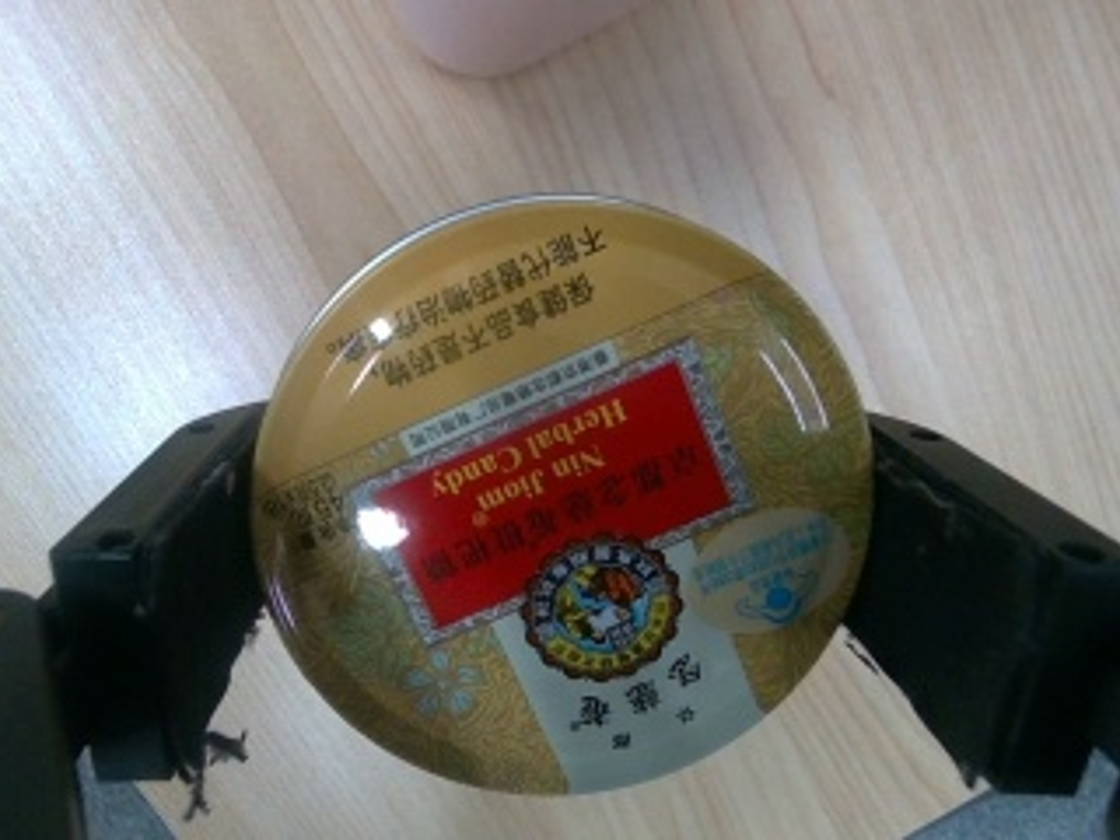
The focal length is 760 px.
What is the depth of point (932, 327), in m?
0.217
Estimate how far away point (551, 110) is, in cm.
19.1
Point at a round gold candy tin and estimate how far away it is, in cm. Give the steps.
Pixel: (561, 516)
Opposite edges: (257, 495), (869, 495)
Size in pixels = 869 − 257 = 612 px
True size ≈ 6.8 cm
Depth = focal length × true size / size in pixels = 760 × 6.8 / 612 = 8.4 cm
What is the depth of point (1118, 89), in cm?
21.1
